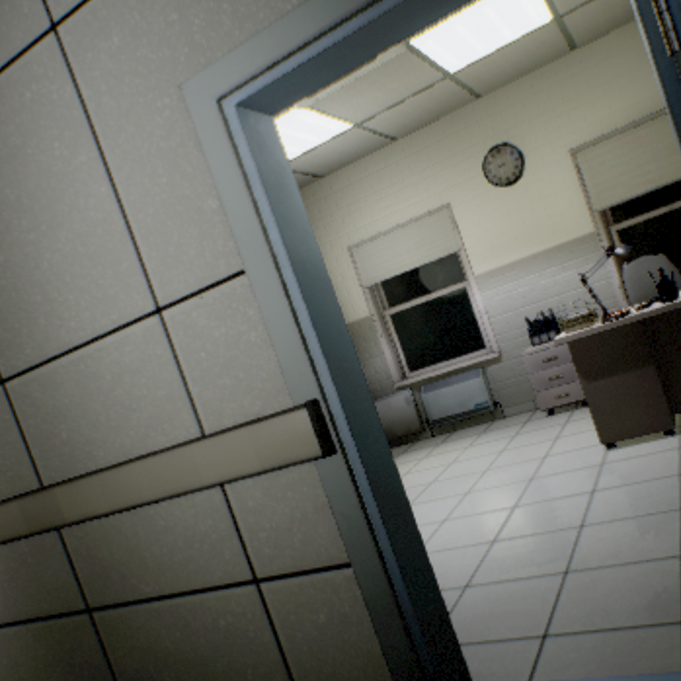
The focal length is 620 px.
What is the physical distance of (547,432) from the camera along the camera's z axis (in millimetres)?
5406

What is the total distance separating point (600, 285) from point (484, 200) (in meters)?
1.51

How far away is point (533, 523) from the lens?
133 inches

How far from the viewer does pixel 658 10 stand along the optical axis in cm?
134

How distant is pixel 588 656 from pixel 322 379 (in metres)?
1.32

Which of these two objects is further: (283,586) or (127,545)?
(127,545)

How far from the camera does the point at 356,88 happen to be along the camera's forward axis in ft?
17.2

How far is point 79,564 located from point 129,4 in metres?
2.09

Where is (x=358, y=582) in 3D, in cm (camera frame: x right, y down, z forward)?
(6, 78, 197)

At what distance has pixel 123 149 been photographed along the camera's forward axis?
2203mm

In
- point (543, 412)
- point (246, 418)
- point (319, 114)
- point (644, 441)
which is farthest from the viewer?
point (543, 412)

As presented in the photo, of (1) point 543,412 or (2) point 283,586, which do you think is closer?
(2) point 283,586

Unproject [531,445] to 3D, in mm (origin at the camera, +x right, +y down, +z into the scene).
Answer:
(1644, 906, 5131)

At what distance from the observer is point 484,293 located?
673 centimetres

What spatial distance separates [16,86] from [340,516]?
1.89 meters

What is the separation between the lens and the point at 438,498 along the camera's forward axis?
4.61 meters

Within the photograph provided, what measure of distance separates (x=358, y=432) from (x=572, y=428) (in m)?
3.83

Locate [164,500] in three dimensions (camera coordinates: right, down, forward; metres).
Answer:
(-0.61, 0.58, 2.30)

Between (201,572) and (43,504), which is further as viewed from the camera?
(43,504)

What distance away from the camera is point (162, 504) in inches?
93.6

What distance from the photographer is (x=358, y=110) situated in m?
5.73

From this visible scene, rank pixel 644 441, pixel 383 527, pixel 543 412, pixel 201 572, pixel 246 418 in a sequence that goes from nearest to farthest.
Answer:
1. pixel 383 527
2. pixel 246 418
3. pixel 201 572
4. pixel 644 441
5. pixel 543 412

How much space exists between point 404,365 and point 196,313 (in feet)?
17.9
